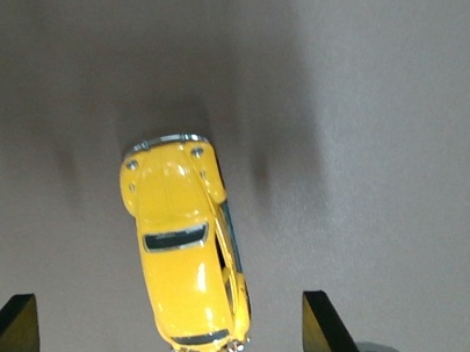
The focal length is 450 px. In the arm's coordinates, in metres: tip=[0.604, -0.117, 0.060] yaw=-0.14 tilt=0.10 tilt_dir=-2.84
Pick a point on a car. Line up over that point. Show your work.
Car: pixel (173, 193)
Spot straight below the gripper: (179, 272)
Gap right in the picture: about -0.002 m
Gap up in the picture: about 0.031 m
Picture right, in the arm's axes = (cos(yaw), sin(yaw)) = (cos(-0.14), sin(-0.14)) = (0.990, -0.140)
Picture up, in the arm's axes = (-sin(yaw), cos(yaw)) = (0.140, 0.990)
Move = gap right * picture right + gap up * picture up = -0.002 * (0.990, -0.140) + 0.031 * (0.140, 0.990) = (0.002, 0.031) m
Target = tip + move = (0.604, -0.117) + (0.002, 0.031) = (0.606, -0.086) m
Length of the move = sqrt(0.002^2 + 0.031^2) = 0.031 m
Already lined up (within 0.02 m)? 0.031 >= 0.02, so no
